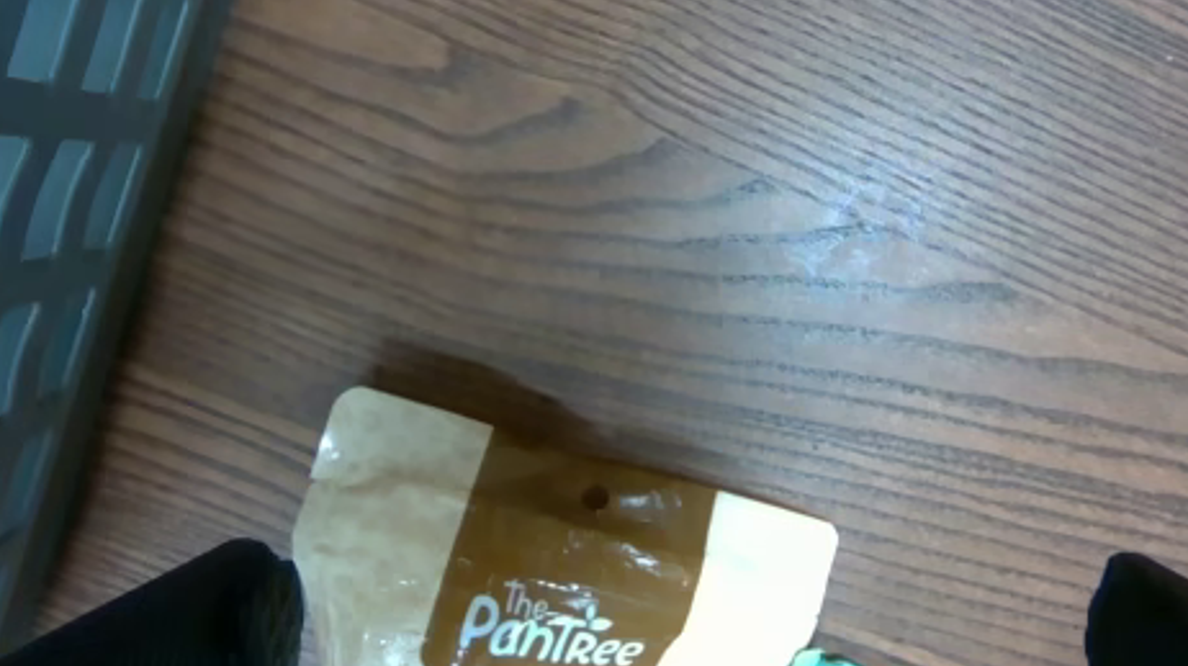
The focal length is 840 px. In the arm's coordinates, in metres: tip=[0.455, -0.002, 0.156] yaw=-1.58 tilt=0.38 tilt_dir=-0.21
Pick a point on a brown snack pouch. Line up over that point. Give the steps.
Brown snack pouch: at (564, 597)
Going straight down, the gripper lands at: (639, 363)
Error right in the image ≈ -0.021 m
Error up in the image ≈ -0.060 m
Image right, in the arm's axes = (cos(yaw), sin(yaw)) = (cos(-1.58), sin(-1.58)) = (-0.009, -1.000)
Image up, in the arm's axes = (-sin(yaw), cos(yaw)) = (1.000, -0.009)
Move = error right × image right + error up × image up = -0.021 × (-0.009, -1.000) + (-0.060) × (1.000, -0.009) = (-0.060, 0.022) m
Target = tip + move = (0.455, -0.002) + (-0.060, 0.022) = (0.395, 0.020) m
Distance to move = √((-0.060)² + 0.022²) = 0.064 m
Already lined up (within 0.02 m)? 0.064 ≥ 0.02, so no
